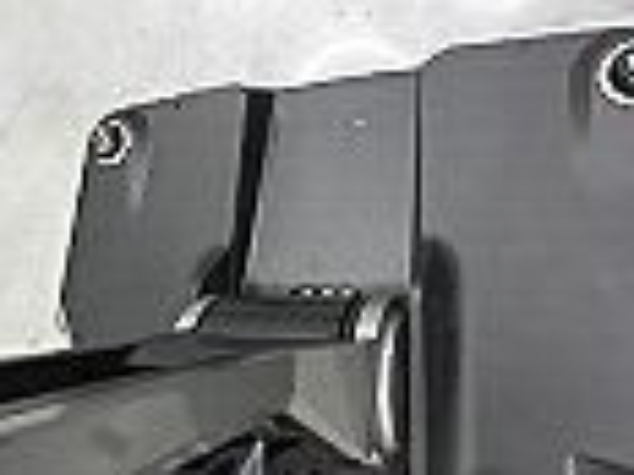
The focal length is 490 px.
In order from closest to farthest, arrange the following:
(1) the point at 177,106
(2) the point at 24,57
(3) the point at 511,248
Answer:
(3) the point at 511,248, (1) the point at 177,106, (2) the point at 24,57

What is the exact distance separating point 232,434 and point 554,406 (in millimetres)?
253

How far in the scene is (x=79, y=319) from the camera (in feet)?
1.868

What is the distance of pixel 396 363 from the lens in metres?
0.341

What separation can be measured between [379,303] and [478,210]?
0.124 meters

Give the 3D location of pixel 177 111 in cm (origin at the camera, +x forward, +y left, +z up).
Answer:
(57.6, 15.8, 14.4)

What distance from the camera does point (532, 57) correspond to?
41.7 centimetres

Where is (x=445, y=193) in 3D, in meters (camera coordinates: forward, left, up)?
(0.421, -0.111, 0.038)

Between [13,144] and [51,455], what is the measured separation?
3.626 ft

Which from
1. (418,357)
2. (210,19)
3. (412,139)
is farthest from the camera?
(210,19)

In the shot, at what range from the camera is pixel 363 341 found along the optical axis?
0.332m

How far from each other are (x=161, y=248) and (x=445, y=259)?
305 mm

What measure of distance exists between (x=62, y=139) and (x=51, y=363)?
3.038 feet

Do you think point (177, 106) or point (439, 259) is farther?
point (177, 106)

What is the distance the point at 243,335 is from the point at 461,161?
0.768ft

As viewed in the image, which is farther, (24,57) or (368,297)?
(24,57)

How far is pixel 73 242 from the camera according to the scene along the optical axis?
59.6 cm

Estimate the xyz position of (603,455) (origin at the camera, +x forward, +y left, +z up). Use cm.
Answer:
(33.5, -20.3, -15.5)

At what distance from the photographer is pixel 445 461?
0.368m

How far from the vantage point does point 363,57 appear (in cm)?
75.3

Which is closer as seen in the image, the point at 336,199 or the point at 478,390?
the point at 478,390

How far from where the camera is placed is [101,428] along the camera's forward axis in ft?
0.546

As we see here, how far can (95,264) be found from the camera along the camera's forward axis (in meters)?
0.575
